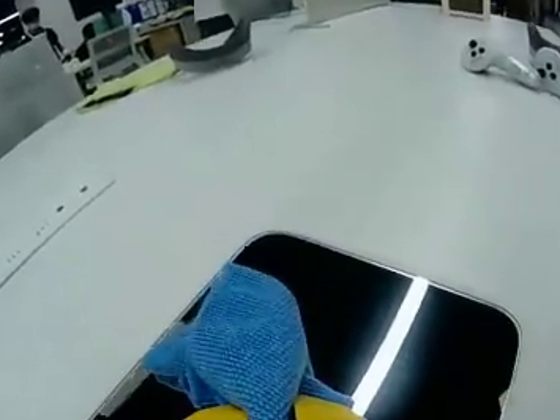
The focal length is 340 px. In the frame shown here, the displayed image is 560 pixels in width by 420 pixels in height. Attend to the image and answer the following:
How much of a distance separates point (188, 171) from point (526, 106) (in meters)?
0.392

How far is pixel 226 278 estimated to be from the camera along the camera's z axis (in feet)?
0.477

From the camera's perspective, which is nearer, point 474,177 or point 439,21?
point 474,177

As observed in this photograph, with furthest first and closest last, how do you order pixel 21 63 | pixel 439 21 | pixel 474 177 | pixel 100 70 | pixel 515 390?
pixel 100 70 → pixel 439 21 → pixel 21 63 → pixel 474 177 → pixel 515 390

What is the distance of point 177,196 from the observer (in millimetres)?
266

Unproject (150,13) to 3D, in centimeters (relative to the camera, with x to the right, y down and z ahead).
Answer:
(-213.0, -346.1, 471.1)

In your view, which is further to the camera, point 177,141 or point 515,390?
point 177,141

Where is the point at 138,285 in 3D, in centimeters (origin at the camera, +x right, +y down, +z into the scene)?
(-9.1, 4.6, 19.6)

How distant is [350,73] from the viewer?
17.31 inches

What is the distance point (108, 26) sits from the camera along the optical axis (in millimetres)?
3282

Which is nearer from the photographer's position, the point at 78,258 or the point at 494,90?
the point at 78,258

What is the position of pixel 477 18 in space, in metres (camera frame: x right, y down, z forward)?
(0.706, -0.715, 0.899)

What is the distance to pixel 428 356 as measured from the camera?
0.125 metres

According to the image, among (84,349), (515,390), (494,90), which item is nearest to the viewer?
(515,390)

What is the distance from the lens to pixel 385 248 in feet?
0.601

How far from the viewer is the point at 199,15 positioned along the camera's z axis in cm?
130.1

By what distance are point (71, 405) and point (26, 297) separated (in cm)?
12.5

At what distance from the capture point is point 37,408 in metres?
0.131

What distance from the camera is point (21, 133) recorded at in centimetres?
69.1

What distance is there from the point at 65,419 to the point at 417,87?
460mm

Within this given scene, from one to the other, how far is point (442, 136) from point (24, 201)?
0.498 m

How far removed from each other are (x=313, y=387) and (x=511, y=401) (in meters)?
0.092

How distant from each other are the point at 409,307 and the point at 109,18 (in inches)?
177.31
